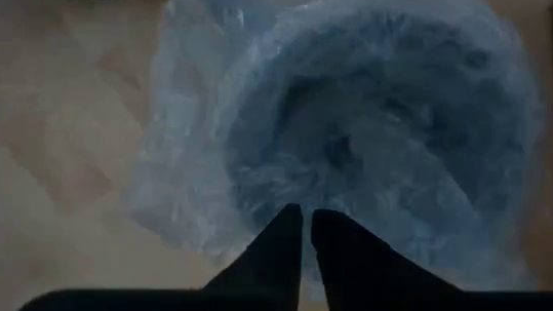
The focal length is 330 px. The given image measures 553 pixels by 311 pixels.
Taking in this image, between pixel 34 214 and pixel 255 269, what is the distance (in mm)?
222

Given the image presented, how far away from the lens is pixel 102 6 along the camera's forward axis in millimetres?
183

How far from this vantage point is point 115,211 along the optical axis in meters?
0.214

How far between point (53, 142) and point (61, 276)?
97 millimetres

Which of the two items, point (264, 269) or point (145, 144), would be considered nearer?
point (264, 269)

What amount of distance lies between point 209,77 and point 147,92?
0.130ft

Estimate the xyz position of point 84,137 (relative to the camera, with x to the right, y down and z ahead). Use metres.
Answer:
(-0.117, -0.011, 0.202)

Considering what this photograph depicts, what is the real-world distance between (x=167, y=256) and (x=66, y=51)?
0.453ft

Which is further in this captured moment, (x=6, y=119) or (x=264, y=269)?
(x=6, y=119)

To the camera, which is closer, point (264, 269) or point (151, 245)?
point (264, 269)

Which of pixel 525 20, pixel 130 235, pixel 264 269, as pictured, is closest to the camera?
pixel 264 269

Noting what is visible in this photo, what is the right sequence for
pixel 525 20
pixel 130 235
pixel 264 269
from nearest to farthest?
pixel 264 269 < pixel 525 20 < pixel 130 235

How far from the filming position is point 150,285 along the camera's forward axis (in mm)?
226

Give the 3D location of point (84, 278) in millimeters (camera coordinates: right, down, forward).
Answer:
(-133, 85, 229)

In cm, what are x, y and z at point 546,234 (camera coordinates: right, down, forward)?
(16.2, 4.7, 19.7)

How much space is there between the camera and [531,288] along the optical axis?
20.4cm

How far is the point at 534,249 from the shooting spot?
20.0 centimetres

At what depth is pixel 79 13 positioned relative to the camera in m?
0.184

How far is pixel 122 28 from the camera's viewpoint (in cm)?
18.5

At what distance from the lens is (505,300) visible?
35 mm

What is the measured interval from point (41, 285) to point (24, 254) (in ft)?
0.086

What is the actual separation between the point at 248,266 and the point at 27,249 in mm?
236

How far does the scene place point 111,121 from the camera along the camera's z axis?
19.9 centimetres
